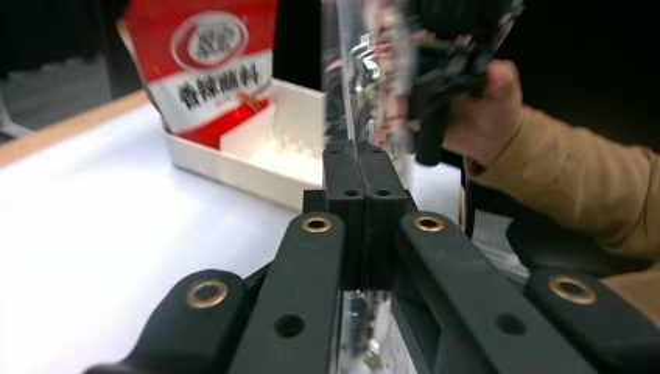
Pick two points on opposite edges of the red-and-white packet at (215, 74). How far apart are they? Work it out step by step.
Actual size ≈ 15.4 cm
Opposite edges: (142, 74), (271, 74)
Size in the image = 271 − 142 = 129 px
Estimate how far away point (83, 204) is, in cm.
34.8
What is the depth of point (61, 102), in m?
1.725
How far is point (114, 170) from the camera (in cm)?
40.0
